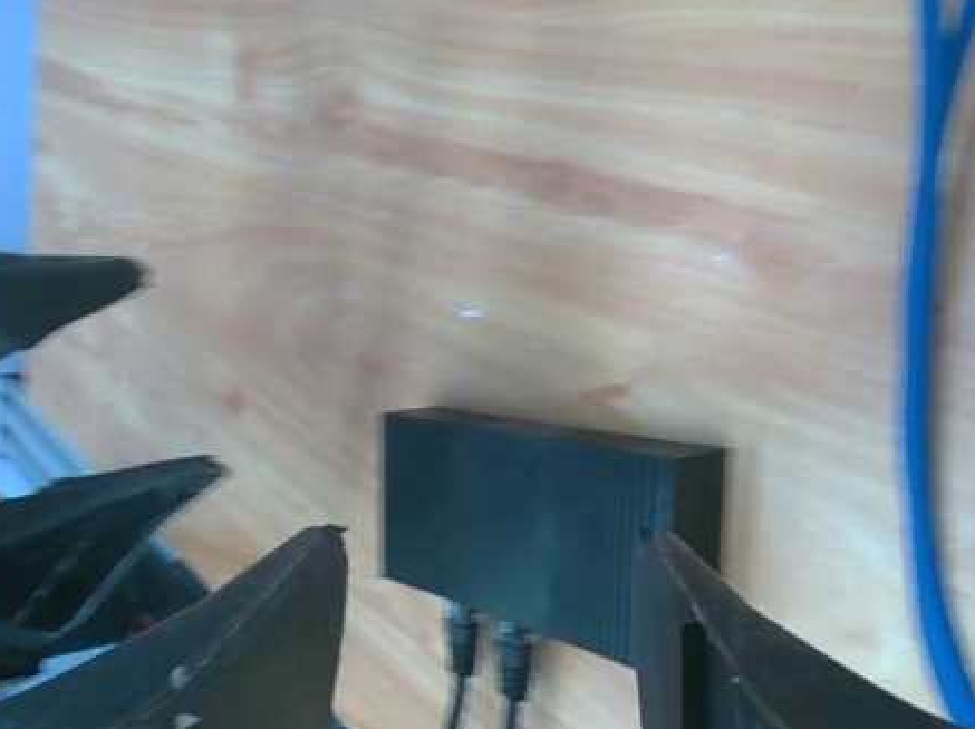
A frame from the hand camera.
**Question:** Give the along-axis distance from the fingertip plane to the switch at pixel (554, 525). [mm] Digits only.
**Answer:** 91

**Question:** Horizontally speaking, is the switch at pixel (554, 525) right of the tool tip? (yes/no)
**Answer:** Yes

